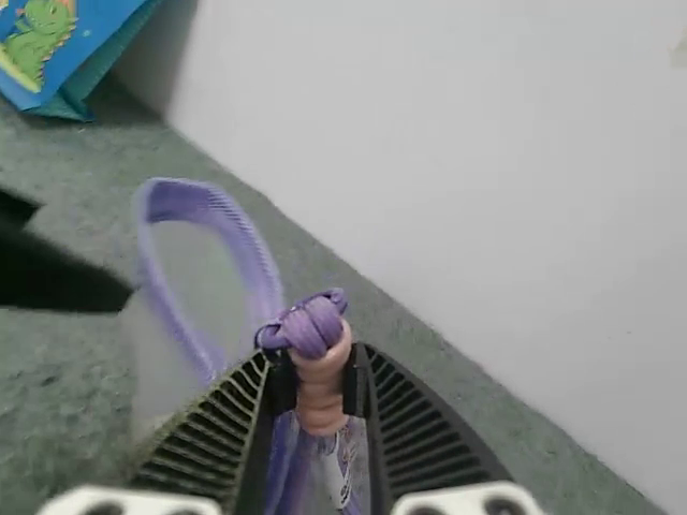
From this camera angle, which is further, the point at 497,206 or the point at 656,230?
the point at 497,206

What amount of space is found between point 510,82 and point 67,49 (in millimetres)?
447

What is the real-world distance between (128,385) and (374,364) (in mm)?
288

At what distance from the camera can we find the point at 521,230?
0.464 metres

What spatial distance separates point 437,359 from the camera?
0.512 meters

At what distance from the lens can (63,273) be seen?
0.147 meters

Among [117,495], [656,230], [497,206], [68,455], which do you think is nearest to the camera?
[117,495]

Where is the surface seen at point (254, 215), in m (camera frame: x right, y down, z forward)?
(-0.116, -0.051, 0.566)

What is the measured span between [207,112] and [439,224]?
32.3 centimetres

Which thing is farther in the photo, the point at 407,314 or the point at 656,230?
the point at 407,314

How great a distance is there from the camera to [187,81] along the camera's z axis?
599mm

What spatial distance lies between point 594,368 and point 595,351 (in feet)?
0.063

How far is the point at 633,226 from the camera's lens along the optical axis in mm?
417

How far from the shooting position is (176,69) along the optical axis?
60.1 cm

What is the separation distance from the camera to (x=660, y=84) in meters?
0.376

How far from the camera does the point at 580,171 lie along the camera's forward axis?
0.422 metres

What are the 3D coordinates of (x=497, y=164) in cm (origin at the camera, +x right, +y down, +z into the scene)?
(13.4, -8.8, 45.3)

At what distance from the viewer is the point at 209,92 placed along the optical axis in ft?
1.933

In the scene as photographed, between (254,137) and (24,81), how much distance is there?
0.242 m

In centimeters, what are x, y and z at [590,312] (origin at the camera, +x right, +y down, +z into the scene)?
(22.4, 5.1, 45.9)

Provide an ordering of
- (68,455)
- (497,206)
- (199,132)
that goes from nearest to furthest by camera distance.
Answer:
(68,455), (497,206), (199,132)

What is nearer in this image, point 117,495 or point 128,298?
point 117,495

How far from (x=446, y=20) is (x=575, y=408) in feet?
1.312
